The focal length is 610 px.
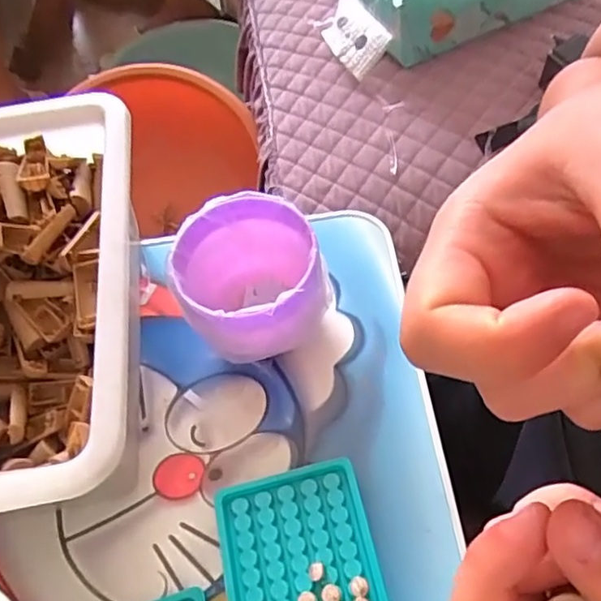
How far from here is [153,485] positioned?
0.457 meters

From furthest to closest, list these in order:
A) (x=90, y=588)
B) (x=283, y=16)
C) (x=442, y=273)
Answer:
(x=283, y=16) → (x=90, y=588) → (x=442, y=273)

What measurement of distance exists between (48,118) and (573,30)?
0.597 metres

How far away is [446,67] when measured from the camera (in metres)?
0.756

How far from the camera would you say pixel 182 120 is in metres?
0.931

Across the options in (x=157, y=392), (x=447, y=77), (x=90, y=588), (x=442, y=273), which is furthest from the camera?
(x=447, y=77)

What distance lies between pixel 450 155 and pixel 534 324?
0.591 m

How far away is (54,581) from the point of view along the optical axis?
430 millimetres

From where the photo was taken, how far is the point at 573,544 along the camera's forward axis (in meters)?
0.145

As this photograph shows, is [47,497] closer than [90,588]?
Yes

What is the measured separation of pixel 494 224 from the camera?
159 mm

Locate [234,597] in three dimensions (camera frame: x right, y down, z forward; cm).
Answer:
(-4.0, 18.5, 38.0)

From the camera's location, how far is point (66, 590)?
16.74 inches

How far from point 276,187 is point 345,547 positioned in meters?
0.453

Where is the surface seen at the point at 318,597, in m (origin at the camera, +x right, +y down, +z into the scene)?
(0.012, 0.181, 0.369)

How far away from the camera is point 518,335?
13.1 cm

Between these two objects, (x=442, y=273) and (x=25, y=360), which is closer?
(x=442, y=273)

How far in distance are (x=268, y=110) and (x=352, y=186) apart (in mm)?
187

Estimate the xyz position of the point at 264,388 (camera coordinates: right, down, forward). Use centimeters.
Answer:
(-2.7, 7.0, 48.7)

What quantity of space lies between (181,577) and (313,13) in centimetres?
75.7

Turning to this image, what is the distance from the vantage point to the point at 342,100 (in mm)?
760

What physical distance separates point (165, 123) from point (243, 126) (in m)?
0.119

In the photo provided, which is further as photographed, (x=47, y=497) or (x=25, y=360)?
(x=25, y=360)
